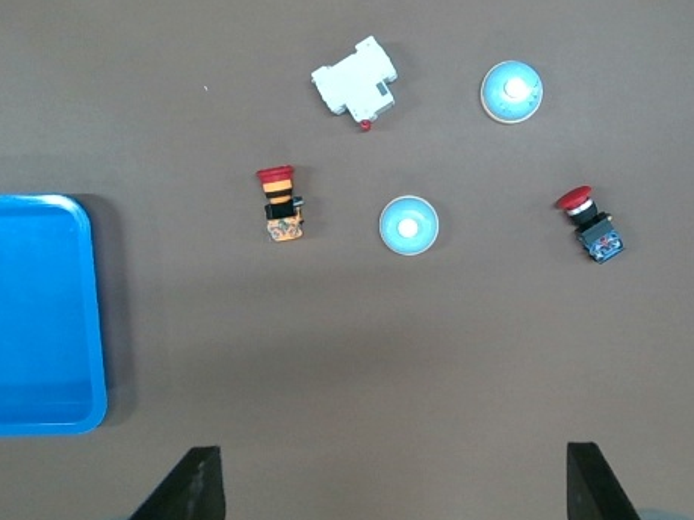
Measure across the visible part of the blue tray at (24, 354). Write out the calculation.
Real size ≈ 26.2 cm
Opposite edges: (26, 197), (26, 434)
Size in the image = 434 - 197 = 237 px
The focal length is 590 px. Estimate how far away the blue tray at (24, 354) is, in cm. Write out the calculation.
Depth = focal length * real size / size in the image = 590 * 26.2 / 237 = 65.2 cm
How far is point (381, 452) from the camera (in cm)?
66.9
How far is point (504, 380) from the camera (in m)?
0.659
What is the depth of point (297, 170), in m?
0.634
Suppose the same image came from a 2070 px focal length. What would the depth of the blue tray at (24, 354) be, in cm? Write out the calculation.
Depth = focal length * real size / size in the image = 2070 * 26.2 / 237 = 228.8 cm
